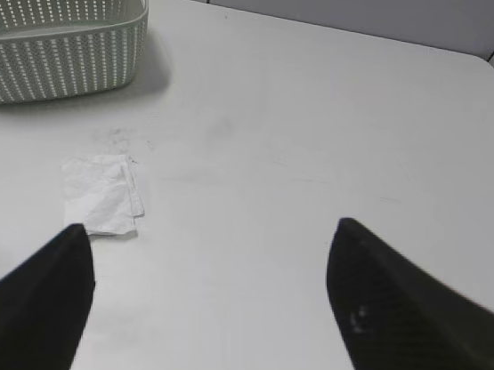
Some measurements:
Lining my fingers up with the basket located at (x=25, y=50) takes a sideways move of 16.4 cm left.
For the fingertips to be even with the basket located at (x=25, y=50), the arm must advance 31.0 cm.
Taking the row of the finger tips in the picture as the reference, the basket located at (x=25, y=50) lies above it.
